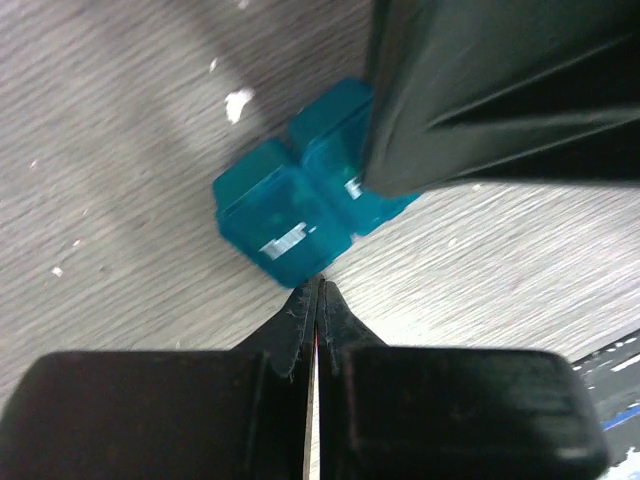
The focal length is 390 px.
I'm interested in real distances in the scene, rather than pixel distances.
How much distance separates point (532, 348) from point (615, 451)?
118 millimetres

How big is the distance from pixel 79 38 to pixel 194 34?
0.099 feet

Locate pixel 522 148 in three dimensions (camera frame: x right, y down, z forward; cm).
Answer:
(4.1, -1.9, 7.9)

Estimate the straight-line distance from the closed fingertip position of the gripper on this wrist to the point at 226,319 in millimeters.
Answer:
37

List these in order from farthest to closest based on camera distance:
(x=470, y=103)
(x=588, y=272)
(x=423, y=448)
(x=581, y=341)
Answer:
(x=581, y=341) → (x=588, y=272) → (x=470, y=103) → (x=423, y=448)

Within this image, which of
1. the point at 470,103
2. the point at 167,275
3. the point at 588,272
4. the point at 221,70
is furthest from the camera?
the point at 588,272

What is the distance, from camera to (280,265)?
0.391ft

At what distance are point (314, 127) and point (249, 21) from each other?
38 millimetres

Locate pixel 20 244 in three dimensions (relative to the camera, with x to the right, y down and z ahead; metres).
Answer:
(-0.097, 0.001, 0.125)

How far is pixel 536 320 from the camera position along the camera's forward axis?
7.34 inches

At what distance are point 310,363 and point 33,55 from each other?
10.9cm

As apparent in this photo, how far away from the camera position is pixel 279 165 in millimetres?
104

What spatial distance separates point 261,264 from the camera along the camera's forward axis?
4.58 inches

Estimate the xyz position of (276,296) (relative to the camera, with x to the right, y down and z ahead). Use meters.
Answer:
(-0.017, 0.021, 0.152)

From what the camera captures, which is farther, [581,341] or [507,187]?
[581,341]

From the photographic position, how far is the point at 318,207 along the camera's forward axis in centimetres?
11.2

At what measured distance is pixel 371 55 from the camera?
102 millimetres

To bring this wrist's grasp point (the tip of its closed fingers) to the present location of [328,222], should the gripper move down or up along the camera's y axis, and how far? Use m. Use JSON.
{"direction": "up", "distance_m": 0.023}

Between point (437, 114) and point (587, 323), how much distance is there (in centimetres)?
18.0

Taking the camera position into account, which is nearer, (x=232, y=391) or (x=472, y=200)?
(x=232, y=391)

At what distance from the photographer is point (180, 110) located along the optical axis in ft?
0.39

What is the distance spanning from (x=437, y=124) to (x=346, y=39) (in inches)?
2.42

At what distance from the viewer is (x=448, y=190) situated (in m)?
0.15

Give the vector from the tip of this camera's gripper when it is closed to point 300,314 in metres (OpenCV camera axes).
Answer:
(-0.003, 0.002, -0.046)

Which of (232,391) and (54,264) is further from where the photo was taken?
(54,264)

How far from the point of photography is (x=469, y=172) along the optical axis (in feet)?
0.30

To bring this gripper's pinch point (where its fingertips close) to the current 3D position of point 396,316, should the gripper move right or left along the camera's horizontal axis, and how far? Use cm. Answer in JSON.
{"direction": "right", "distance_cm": 3.5}
